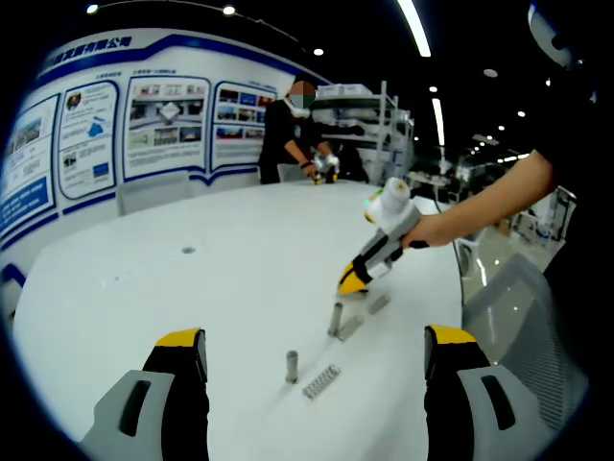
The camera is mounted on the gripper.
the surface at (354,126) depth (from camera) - 2185 mm
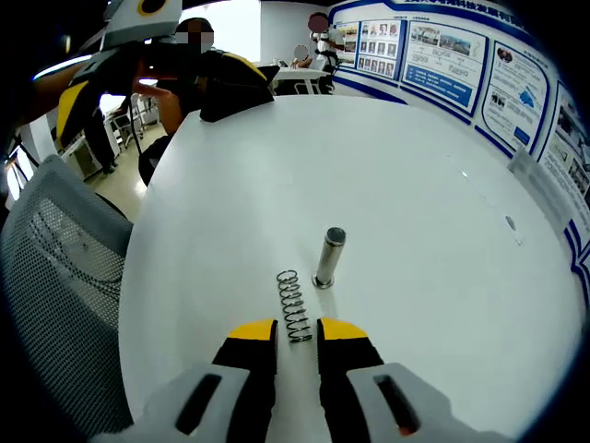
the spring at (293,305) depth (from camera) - 131 mm
